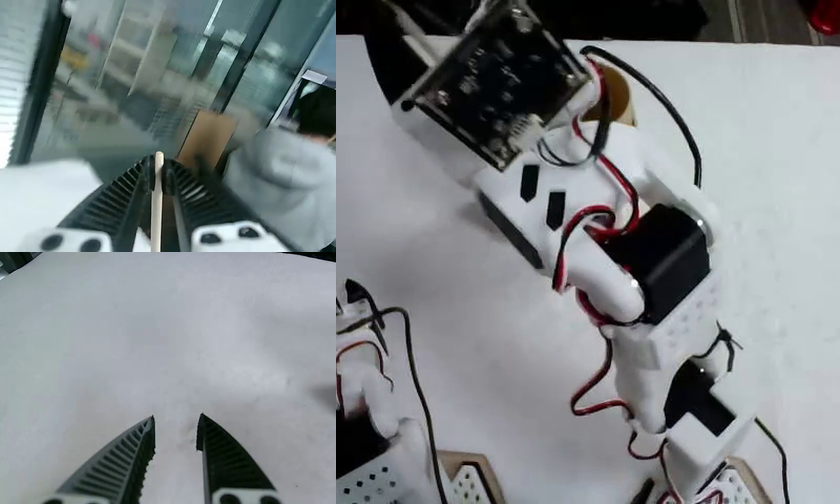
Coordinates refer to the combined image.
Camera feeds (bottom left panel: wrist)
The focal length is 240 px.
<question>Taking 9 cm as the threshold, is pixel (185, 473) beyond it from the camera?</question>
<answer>yes</answer>
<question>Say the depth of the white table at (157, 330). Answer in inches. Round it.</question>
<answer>11 in</answer>
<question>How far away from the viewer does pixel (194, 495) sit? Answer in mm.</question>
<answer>181 mm</answer>
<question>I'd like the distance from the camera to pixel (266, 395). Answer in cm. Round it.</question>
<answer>23 cm</answer>
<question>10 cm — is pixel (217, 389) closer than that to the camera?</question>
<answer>no</answer>
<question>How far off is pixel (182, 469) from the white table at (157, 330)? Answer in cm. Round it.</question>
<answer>16 cm</answer>
